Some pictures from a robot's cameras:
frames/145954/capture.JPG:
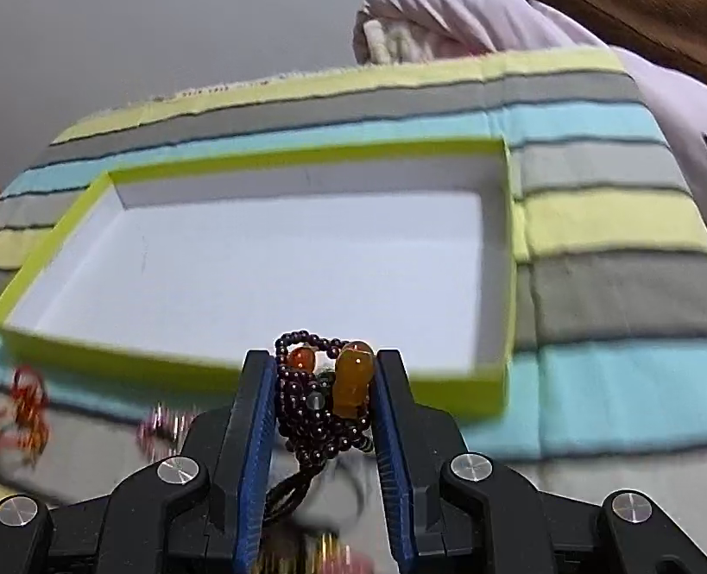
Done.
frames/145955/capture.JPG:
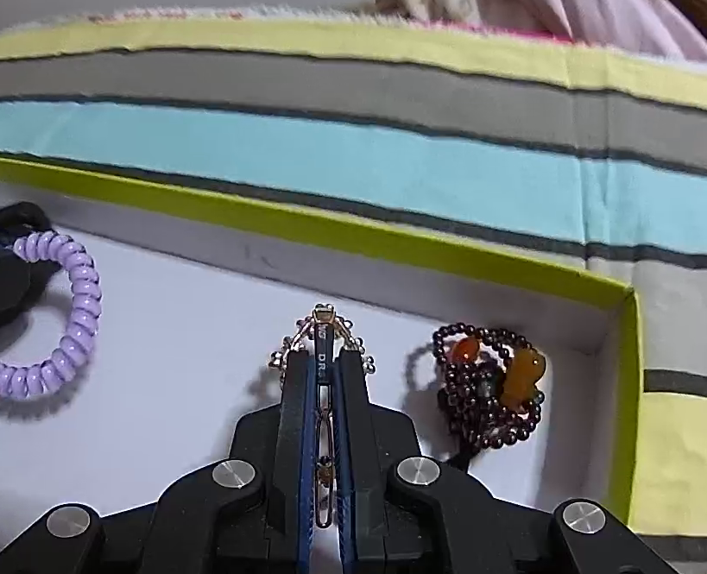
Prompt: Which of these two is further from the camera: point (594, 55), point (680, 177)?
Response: Point (594, 55)

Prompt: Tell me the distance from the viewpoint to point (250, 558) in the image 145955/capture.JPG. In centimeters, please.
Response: 6.8 cm

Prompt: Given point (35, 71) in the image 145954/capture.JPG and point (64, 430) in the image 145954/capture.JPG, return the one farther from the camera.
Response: Point (35, 71) in the image 145954/capture.JPG

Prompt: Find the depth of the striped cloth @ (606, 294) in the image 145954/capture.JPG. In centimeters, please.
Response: 22.2 cm

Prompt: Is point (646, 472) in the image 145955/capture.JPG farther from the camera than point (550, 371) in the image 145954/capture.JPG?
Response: Nope

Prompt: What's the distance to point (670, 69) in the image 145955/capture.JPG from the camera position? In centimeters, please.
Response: 24.1 cm

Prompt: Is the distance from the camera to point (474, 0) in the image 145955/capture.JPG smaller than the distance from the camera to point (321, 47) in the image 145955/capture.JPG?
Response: Nope

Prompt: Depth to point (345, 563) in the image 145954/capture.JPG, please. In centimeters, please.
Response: 16.8 cm

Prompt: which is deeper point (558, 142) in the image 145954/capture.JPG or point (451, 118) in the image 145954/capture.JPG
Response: Point (451, 118) in the image 145954/capture.JPG

